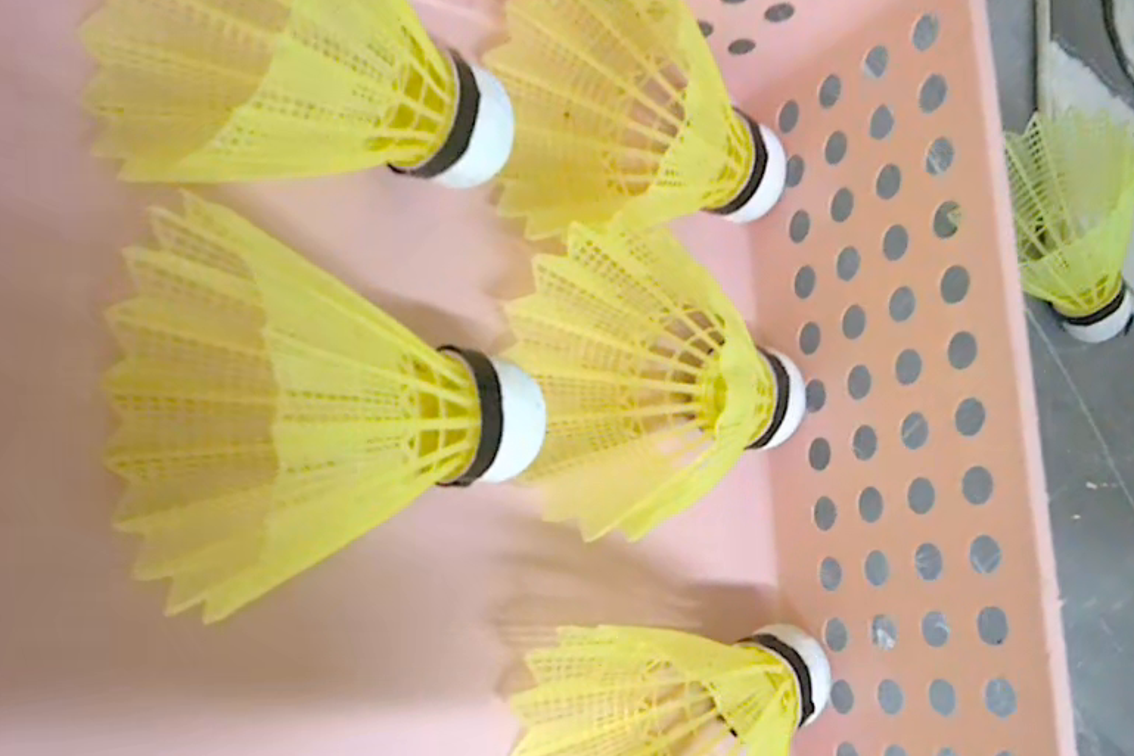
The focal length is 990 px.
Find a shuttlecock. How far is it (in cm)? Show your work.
Location: (297, 413)
Opposite edges: (194, 607), (362, 299)
Span in the image = sqrt((362 - 194)^2 + (607 - 299)^2) = 351 px
Actual span ≈ 5.5 cm
Distance from the camera = focal length * actual span / span in the image = 990 * 5.5 / 351 = 15.5 cm
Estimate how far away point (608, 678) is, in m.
0.22
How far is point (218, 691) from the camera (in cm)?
18.7
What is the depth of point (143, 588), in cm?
18.1
